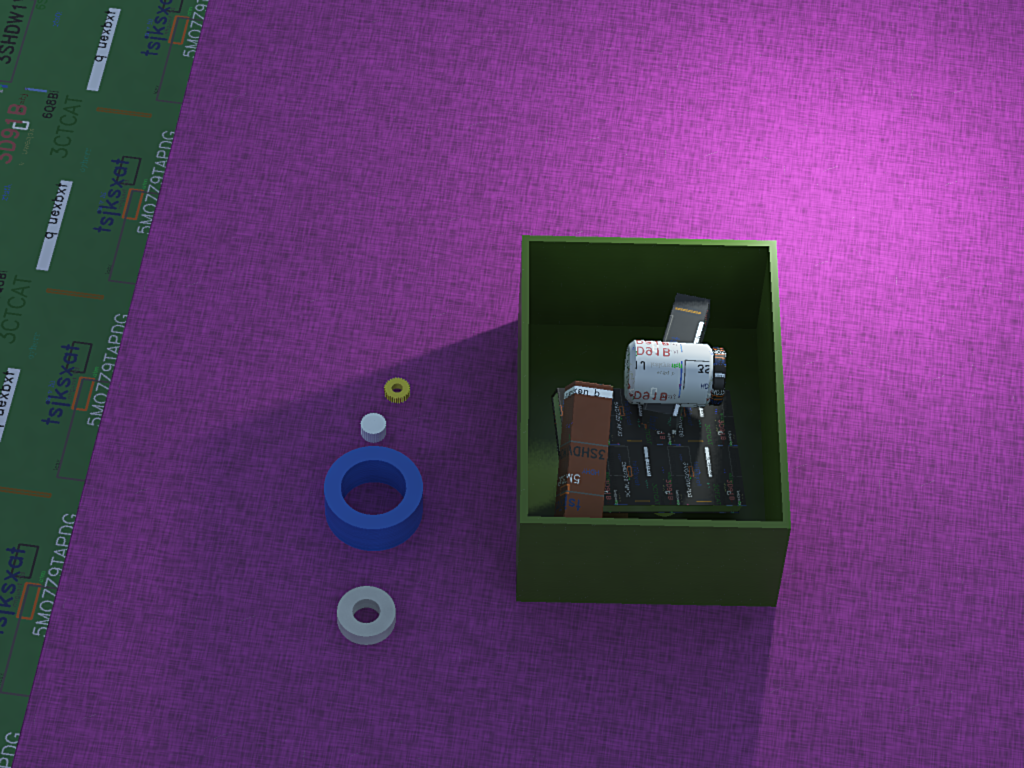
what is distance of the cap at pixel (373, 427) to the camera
3.69 m

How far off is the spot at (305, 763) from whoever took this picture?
3.46 m

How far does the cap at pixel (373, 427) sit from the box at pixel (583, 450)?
0.30 m

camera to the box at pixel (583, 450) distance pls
3.52 m

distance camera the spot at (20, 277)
4.82 m

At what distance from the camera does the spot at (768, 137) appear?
3.98 m

